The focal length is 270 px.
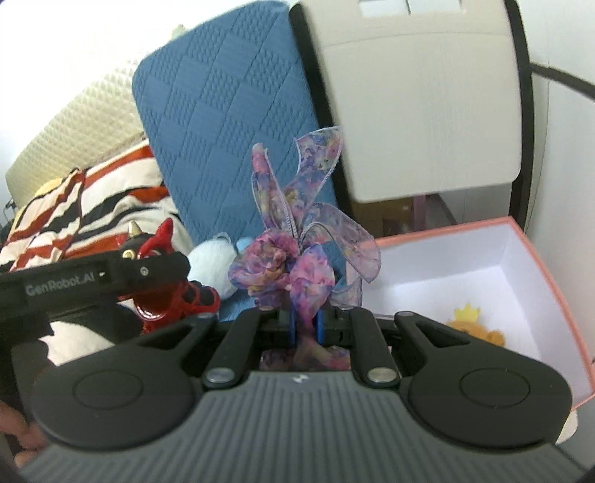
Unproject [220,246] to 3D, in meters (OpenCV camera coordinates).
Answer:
(-0.157, 0.024, 0.522)

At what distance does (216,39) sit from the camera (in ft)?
1.100

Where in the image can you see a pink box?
[550, 290]

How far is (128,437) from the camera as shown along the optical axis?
0.032 metres

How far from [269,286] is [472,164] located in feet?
1.196

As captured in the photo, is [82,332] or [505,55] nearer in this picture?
[505,55]

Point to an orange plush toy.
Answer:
[479,330]

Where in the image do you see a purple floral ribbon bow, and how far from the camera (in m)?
(297, 237), 0.132 m

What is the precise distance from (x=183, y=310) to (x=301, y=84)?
33.6 cm

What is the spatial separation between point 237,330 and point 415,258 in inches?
16.21

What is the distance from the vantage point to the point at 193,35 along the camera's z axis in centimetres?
33.6

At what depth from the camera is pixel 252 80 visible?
36.8 centimetres

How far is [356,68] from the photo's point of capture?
297mm

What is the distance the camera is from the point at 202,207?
540 millimetres

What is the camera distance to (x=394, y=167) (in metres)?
0.369

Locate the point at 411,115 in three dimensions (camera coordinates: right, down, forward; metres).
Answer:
(0.144, -0.155, 0.321)

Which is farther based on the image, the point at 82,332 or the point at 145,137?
the point at 145,137

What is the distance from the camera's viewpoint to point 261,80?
0.365 meters

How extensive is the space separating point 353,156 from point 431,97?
0.454ft

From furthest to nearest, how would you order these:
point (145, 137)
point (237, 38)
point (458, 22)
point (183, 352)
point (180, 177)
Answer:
point (145, 137) → point (180, 177) → point (237, 38) → point (458, 22) → point (183, 352)
